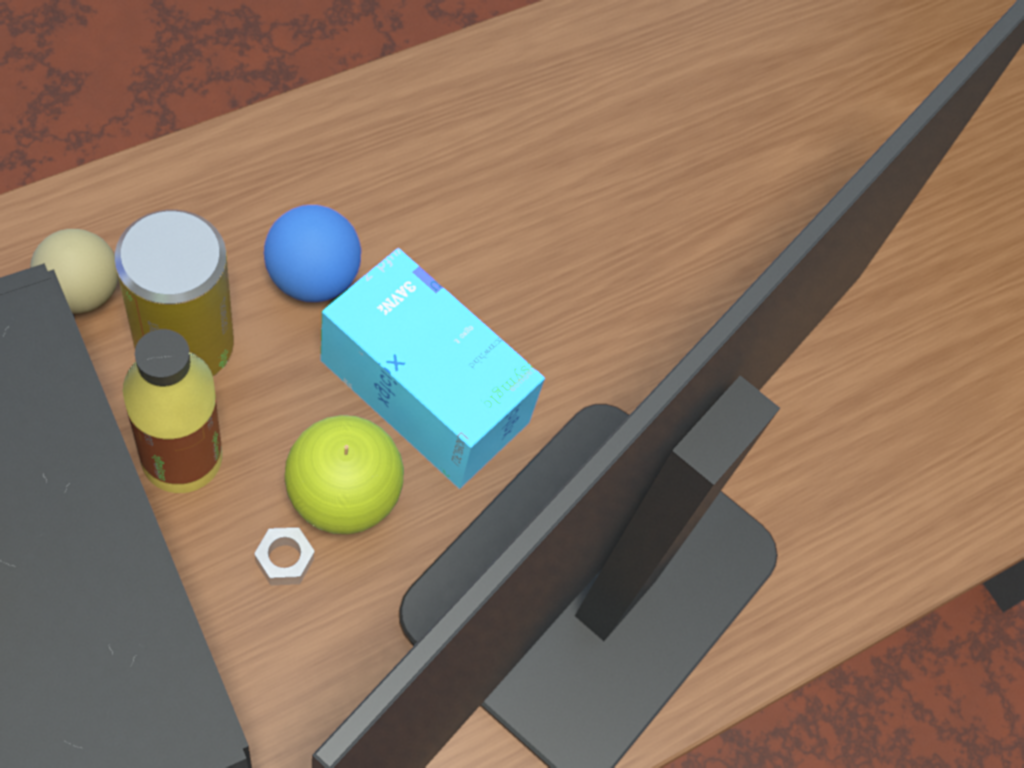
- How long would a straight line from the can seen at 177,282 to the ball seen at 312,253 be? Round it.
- 12 centimetres
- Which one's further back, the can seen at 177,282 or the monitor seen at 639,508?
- The can
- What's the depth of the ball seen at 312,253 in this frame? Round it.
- 94 centimetres
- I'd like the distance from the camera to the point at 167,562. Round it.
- 74 centimetres
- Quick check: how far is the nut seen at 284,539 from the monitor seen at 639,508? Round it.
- 27 centimetres
